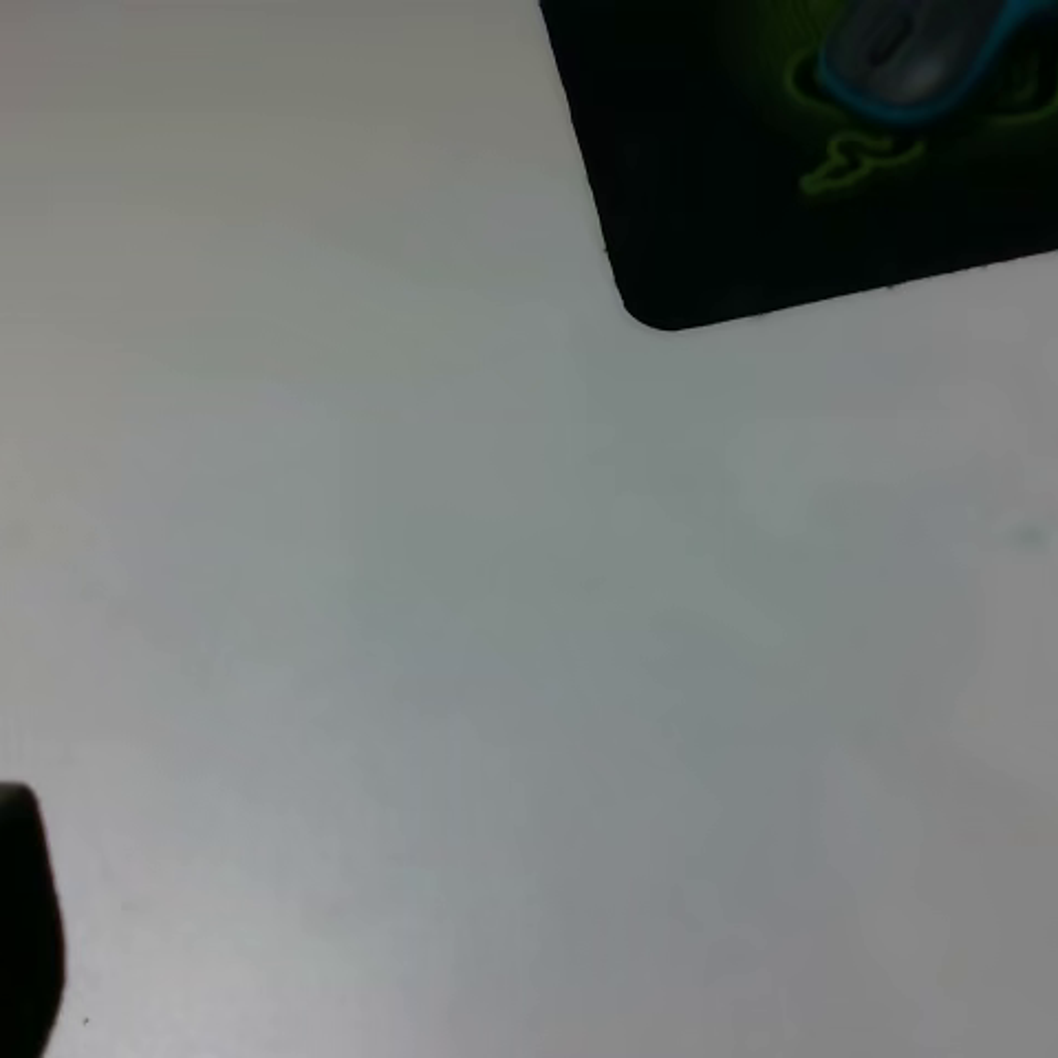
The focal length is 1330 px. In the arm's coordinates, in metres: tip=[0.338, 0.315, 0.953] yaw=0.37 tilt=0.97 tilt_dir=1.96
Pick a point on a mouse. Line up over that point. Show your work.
Mouse: pixel (900, 60)
Spot straight below the gripper: below the image
Offset right in the image: about 0.117 m
Offset up in the image: about 0.356 m
Image right, in the arm's axes = (cos(yaw), sin(yaw)) = (cos(0.37), sin(0.37)) = (0.932, 0.362)
Image up, in the arm's axes = (-sin(yaw), cos(yaw)) = (-0.362, 0.932)
Move = offset right * image right + offset up * image up = 0.117 * (0.932, 0.362) + 0.356 * (-0.362, 0.932) = (-0.020, 0.374) m
Goal = tip + move = (0.338, 0.315) + (-0.020, 0.374) = (0.318, 0.689) m
Length of the move = sqrt((-0.020)^2 + 0.374^2) = 0.375 m
Lined up already (within 0.02 m)? 0.375 >= 0.02, so no
